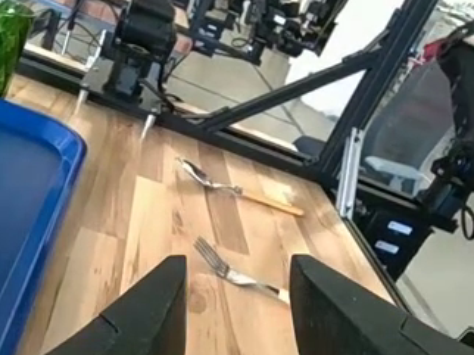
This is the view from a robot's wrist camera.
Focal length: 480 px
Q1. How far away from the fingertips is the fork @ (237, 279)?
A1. 35.0 cm

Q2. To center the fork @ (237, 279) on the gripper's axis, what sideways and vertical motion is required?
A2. right: 2.4 cm; down: 17.3 cm

